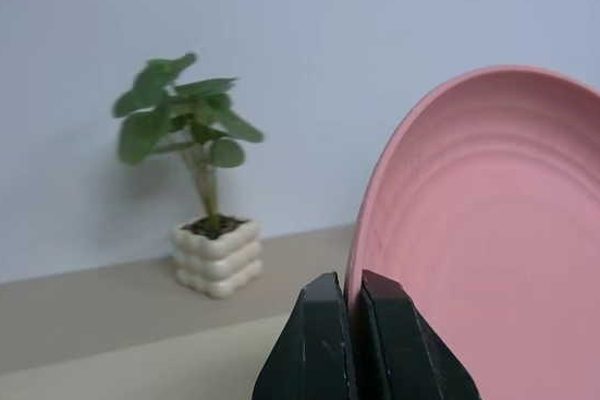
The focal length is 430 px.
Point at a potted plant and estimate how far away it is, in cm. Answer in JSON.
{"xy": [190, 121], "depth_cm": 48.7}
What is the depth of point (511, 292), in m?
0.14
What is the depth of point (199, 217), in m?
0.62
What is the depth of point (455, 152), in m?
0.15
